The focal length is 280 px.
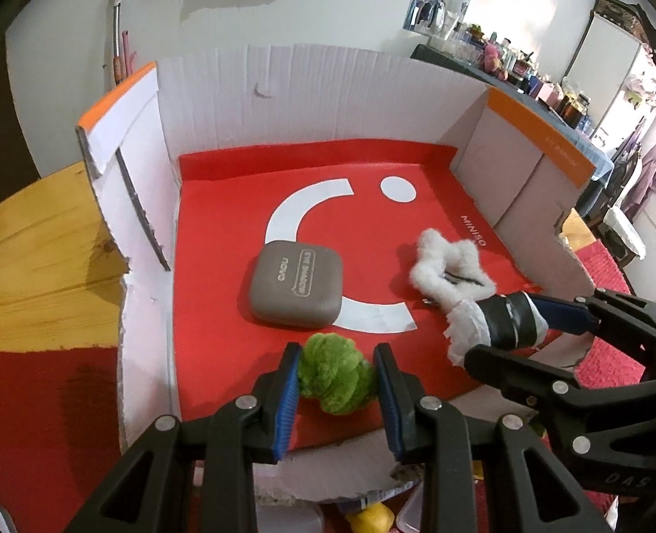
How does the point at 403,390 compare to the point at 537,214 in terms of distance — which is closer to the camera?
the point at 403,390

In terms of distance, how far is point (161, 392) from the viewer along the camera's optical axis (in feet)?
0.334

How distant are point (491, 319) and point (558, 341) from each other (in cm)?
8.9

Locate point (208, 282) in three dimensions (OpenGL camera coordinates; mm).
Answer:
(-71, -9, -154)

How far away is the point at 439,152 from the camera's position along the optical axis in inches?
9.60

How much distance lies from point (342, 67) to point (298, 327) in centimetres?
18.3

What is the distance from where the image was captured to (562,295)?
0.517ft

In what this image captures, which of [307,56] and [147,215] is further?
[307,56]

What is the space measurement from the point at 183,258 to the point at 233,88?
0.121 meters

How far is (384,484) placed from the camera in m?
0.073

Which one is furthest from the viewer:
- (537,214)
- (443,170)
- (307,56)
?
(443,170)

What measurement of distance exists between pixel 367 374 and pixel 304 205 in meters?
0.136

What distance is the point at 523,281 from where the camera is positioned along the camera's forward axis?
182 mm

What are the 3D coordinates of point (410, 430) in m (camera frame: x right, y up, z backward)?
(0.023, -0.046, -0.066)

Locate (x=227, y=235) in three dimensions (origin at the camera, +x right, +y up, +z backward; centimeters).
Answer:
(-6.7, 2.1, -17.6)

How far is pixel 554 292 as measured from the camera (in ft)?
0.544

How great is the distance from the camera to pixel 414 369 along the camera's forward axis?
138mm

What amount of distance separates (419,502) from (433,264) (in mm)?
136

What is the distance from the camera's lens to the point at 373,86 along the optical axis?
18.3 centimetres

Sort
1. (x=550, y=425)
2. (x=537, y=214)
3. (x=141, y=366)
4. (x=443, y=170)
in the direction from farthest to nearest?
(x=443, y=170) → (x=537, y=214) → (x=141, y=366) → (x=550, y=425)

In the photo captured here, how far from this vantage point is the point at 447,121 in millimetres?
215

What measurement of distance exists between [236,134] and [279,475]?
0.212 m

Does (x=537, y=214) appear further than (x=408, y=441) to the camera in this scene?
Yes
